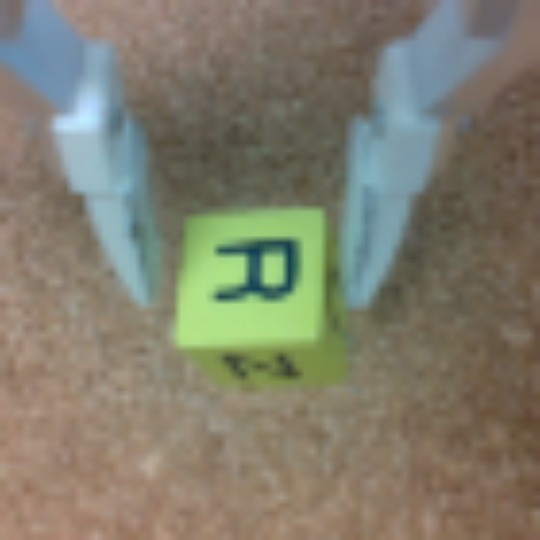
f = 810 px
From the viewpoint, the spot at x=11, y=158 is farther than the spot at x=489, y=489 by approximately 2.7 inches.
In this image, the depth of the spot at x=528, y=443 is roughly 7.4 inches.
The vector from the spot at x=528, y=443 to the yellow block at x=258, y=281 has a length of 2.9 inches.
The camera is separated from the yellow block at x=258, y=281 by 7.0 inches.
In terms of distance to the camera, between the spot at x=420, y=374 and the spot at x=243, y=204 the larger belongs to the spot at x=243, y=204.
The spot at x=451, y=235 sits 8.4 inches from the camera.
